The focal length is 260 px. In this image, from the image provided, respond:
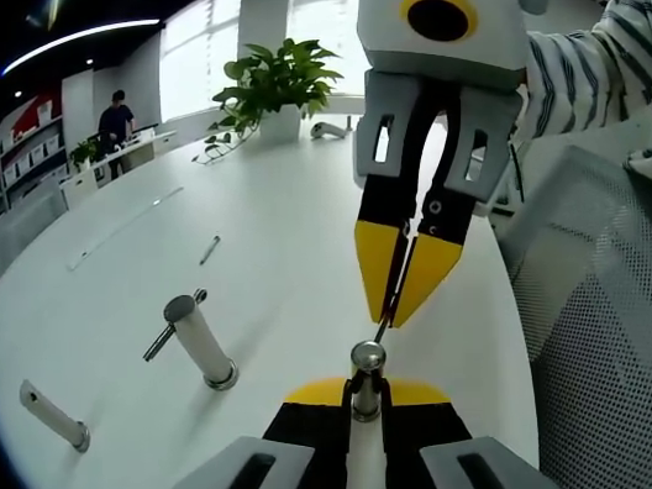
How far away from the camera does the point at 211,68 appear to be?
2.46m

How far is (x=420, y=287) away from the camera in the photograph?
106mm

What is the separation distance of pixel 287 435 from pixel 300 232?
244 mm

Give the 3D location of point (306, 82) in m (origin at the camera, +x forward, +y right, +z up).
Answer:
(0.696, -0.075, 0.501)

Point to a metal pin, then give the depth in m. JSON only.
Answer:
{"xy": [367, 363], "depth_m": 0.089}

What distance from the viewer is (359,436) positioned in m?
0.11

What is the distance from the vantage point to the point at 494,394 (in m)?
0.12

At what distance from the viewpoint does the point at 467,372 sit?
0.454 ft

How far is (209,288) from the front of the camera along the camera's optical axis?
0.732 feet

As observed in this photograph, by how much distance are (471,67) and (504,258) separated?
25.4 centimetres

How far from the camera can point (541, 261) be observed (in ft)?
0.67

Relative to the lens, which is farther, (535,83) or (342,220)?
(342,220)

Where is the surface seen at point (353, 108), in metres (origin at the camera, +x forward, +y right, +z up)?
(2.149, 0.215, 1.249)

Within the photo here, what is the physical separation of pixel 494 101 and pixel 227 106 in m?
0.77

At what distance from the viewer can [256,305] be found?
20.4cm

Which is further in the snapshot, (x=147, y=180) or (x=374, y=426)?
(x=147, y=180)

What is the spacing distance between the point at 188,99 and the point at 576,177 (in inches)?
152.56

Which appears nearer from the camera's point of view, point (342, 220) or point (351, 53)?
point (342, 220)
